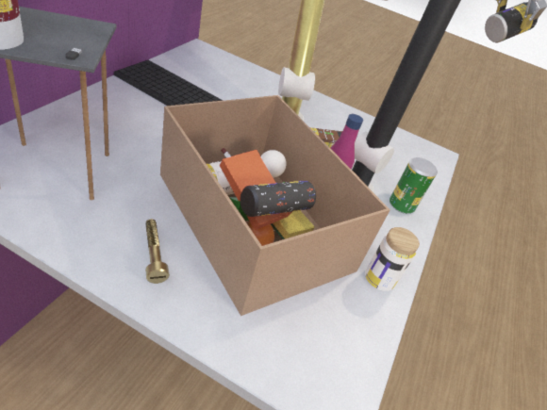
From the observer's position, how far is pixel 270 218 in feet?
2.519

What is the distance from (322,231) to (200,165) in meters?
0.236

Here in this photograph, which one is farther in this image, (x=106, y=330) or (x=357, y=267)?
(x=106, y=330)

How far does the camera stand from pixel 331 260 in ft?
2.541

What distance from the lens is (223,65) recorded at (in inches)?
54.78

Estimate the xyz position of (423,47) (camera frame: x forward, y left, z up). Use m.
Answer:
(0.791, -0.269, 0.282)

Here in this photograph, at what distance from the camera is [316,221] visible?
942 millimetres

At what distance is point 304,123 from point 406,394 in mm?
1065

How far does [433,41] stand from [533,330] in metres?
1.535

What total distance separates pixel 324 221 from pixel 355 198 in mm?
114

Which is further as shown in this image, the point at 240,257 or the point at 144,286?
the point at 144,286

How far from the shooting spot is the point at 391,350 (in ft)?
2.480

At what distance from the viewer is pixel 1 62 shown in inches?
35.01

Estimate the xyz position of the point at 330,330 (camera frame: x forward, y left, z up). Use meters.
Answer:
(0.758, -0.097, -0.214)

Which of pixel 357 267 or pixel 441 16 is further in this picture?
pixel 357 267

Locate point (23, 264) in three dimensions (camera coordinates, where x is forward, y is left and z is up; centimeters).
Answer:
(123.8, 70.1, -16.6)

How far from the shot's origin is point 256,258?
64.7cm

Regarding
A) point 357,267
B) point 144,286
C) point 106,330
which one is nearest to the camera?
point 144,286

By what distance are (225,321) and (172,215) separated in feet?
0.841

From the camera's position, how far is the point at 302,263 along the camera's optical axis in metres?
0.724

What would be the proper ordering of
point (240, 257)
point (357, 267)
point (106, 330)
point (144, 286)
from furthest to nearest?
point (106, 330), point (357, 267), point (144, 286), point (240, 257)

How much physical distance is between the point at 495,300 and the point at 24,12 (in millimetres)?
1945

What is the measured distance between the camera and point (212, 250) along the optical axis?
78.5 centimetres
